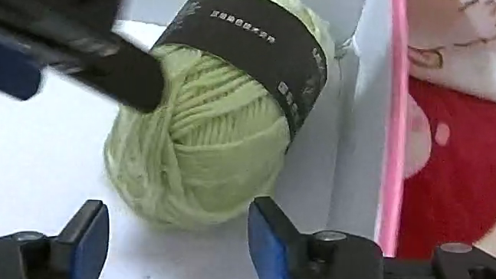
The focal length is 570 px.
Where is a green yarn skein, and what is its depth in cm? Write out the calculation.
Pixel: (188, 164)
Edge pixels: (159, 224), (237, 68)
Span in the image = √((237 - 159)² + (224 - 68)²) = 174 px
Actual span ≈ 7.2 cm
Distance from the camera = focal length × actual span / span in the image = 570 × 7.2 / 174 = 23.6 cm
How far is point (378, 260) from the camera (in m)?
0.086
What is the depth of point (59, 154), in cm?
28.6
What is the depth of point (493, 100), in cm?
29.4
